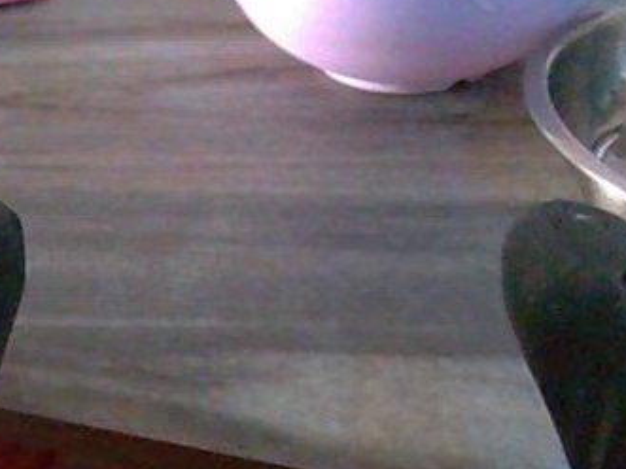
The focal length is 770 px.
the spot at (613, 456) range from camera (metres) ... 0.082
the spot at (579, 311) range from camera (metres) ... 0.085
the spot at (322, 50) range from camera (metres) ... 0.229
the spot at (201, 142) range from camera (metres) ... 0.238
